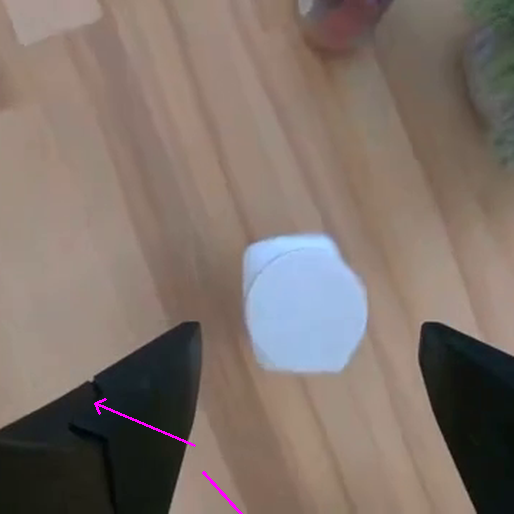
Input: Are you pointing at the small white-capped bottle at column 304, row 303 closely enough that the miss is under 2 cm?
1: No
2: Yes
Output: 2
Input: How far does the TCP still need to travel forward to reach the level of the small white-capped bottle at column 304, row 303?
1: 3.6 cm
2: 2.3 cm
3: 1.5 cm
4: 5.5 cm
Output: 1
